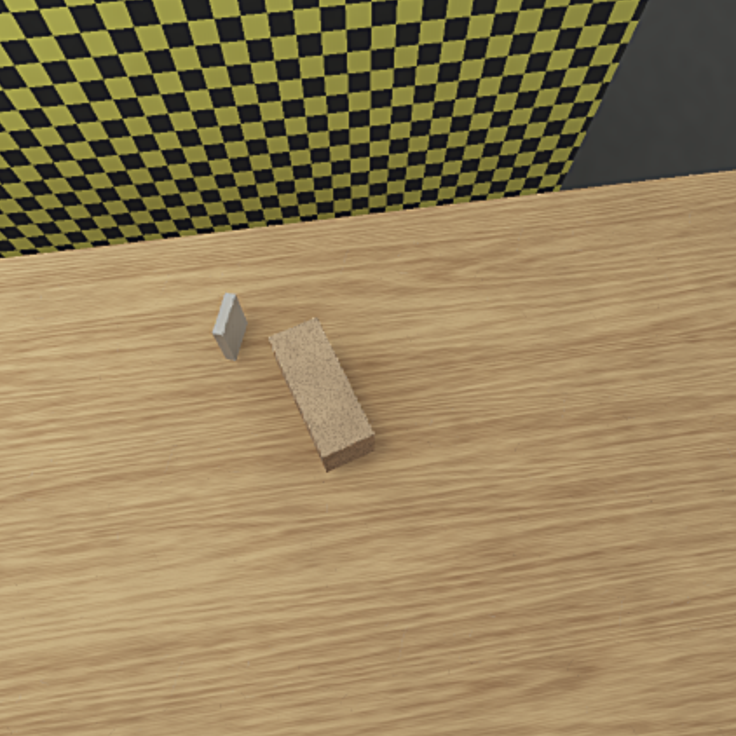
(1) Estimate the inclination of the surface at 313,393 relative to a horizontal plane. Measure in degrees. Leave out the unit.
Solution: 0
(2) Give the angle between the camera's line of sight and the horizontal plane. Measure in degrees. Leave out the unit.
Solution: 67
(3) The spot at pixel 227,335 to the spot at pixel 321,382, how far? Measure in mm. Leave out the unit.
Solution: 88
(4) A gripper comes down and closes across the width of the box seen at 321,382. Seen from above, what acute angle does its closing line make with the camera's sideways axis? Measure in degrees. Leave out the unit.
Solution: 26
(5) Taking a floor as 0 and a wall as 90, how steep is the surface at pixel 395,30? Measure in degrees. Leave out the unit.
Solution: 90
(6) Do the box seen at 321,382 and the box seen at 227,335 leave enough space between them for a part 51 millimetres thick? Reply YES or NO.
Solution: NO
